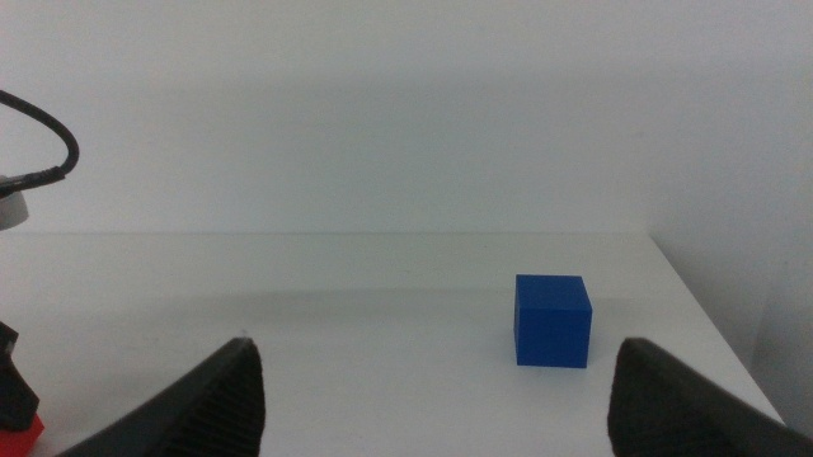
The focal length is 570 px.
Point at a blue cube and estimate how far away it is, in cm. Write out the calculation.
Location: (551, 302)
Opposite edges: (550, 366), (554, 276)
Size in the image = √((554 - 550)² + (366 - 276)²) = 90 px
Real size ≈ 6.9 cm
Distance from the camera = focal length × real size / size in the image = 570 × 6.9 / 90 = 43.7 cm
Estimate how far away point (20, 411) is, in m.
0.344
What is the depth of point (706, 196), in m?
0.623
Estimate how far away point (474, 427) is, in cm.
37.2
